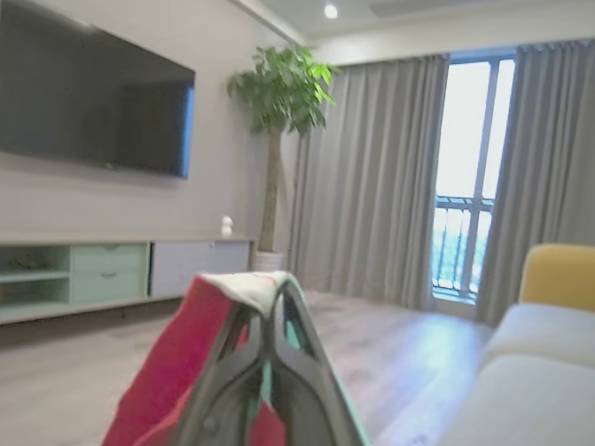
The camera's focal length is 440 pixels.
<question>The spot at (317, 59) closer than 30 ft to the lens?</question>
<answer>yes</answer>
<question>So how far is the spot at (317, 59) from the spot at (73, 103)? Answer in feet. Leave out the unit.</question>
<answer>8.2</answer>
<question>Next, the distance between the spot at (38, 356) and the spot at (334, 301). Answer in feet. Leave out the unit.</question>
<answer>7.6</answer>
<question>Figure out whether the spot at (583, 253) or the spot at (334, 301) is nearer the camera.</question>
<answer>spot at (583, 253)</answer>
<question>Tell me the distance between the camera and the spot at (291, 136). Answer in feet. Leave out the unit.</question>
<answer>13.3</answer>
